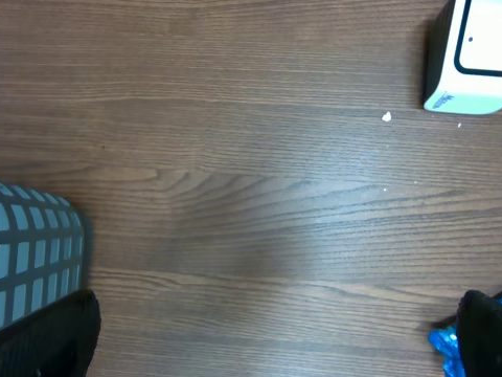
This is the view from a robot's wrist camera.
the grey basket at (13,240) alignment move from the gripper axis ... 197mm left, 74mm down
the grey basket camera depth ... 255mm
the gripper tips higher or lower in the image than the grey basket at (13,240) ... lower
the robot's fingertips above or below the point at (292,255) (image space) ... below
